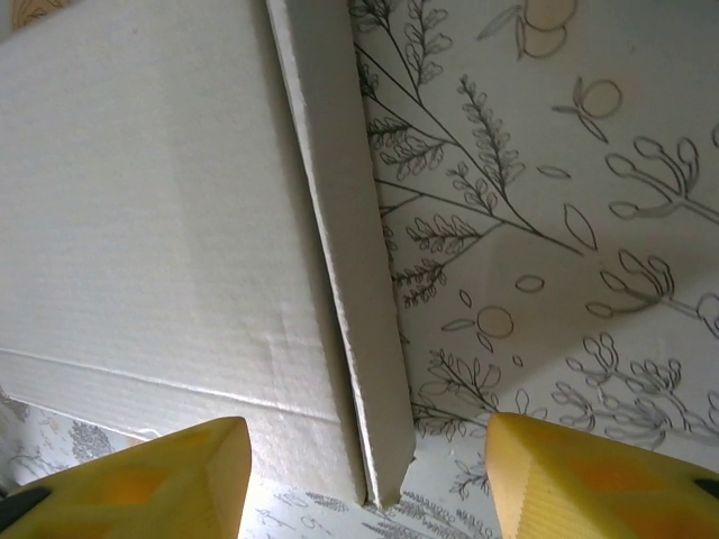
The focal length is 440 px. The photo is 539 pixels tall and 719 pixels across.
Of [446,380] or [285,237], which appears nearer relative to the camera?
[285,237]

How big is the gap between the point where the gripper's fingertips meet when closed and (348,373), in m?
0.015

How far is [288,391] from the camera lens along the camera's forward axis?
0.356 ft

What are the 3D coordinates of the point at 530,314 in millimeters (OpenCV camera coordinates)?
(41, 11, 106)

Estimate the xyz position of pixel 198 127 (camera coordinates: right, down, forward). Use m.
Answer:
(-0.036, -0.031, 0.094)

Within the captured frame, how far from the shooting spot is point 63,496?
2.44 inches

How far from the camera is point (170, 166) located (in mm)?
102

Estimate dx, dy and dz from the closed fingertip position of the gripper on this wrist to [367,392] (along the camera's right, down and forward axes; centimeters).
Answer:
(0.0, -0.7, 1.0)

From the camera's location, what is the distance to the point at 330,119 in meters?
0.091

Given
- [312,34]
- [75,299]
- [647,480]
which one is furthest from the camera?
[75,299]

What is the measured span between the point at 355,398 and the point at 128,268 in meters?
0.074

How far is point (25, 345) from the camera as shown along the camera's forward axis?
0.178 m

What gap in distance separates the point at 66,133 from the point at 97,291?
0.048 m

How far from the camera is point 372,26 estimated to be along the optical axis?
99mm

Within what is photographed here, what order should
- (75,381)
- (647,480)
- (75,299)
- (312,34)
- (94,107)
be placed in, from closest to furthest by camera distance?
(647,480), (312,34), (94,107), (75,299), (75,381)

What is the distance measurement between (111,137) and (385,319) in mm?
84

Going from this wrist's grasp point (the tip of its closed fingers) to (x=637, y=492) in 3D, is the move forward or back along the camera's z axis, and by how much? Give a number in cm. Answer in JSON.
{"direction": "back", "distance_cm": 3.2}

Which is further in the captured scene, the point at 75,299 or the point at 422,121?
the point at 75,299

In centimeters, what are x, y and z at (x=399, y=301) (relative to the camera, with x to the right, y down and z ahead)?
(1.0, 0.9, 12.2)

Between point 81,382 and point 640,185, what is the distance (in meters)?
0.189

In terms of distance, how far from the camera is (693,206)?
0.083m

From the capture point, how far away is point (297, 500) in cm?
18.0

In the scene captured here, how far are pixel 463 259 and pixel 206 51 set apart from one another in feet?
0.241

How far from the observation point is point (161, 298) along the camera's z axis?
0.120 metres

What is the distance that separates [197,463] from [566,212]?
0.284ft

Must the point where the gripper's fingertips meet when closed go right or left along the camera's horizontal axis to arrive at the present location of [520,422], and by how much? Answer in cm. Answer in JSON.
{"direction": "right", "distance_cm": 2.9}

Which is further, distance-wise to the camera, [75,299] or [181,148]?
[75,299]
